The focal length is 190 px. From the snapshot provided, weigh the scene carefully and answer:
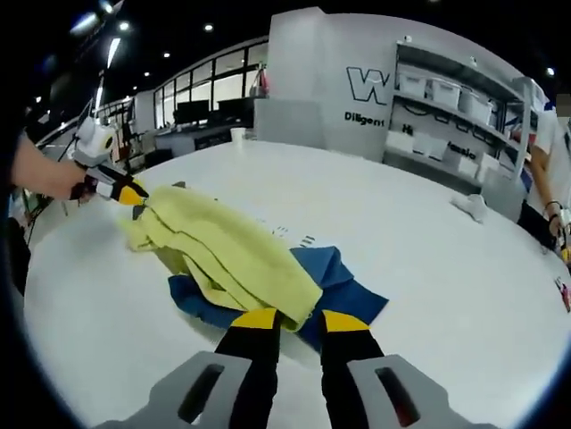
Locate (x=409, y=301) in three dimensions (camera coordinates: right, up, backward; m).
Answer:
(0.127, -0.086, -0.170)

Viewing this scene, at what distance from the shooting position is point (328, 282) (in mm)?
183

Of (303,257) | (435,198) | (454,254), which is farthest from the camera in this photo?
(435,198)

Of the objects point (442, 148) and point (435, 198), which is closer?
point (435, 198)

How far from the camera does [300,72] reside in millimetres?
1803

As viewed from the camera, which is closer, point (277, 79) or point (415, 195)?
point (415, 195)

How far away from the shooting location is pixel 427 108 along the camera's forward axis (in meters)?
1.457

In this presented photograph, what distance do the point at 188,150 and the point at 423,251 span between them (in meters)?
2.306

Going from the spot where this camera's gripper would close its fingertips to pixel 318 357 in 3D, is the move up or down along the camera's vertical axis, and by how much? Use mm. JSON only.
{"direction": "down", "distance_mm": 54}

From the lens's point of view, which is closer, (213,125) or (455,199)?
(455,199)

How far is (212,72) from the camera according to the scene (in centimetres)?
293.6

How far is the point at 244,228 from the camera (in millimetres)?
172

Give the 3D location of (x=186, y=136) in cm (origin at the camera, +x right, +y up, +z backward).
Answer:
(-124.7, 100.1, -172.6)

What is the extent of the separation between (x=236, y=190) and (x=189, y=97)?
5251 mm

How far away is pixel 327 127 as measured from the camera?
85.86 inches

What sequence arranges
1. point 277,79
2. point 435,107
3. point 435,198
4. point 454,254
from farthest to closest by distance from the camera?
1. point 277,79
2. point 435,107
3. point 435,198
4. point 454,254

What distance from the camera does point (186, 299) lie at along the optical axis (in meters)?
0.129

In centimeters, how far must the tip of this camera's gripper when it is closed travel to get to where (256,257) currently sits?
5.3

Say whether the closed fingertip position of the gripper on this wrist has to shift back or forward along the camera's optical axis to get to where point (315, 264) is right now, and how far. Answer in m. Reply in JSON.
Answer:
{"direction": "forward", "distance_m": 0.046}

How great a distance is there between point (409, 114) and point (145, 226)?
2429mm

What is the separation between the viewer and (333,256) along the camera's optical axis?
18.5 cm

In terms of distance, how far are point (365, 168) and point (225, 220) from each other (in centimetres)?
52.8

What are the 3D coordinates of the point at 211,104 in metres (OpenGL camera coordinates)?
(-1.900, 2.732, -3.367)

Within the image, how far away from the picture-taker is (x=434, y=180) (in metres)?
1.650

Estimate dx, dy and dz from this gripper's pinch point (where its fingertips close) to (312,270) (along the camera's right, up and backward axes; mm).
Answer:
(5, 13, -40)

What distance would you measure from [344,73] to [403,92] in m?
0.942

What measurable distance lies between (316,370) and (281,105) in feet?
3.848
